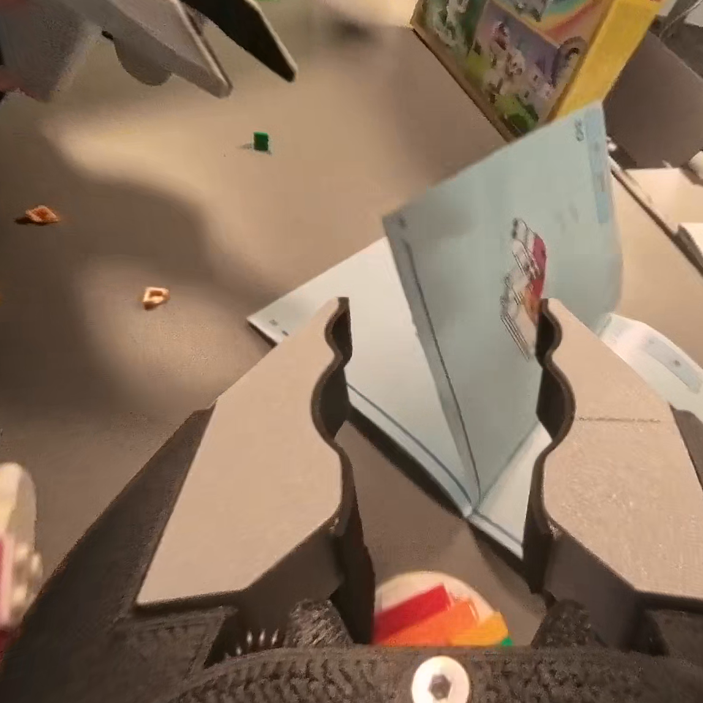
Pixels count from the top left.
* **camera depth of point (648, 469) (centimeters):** 7.2
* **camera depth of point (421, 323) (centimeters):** 15.1
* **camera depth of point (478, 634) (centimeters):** 16.2
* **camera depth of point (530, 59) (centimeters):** 32.8
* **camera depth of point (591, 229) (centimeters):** 22.1
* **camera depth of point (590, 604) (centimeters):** 6.3
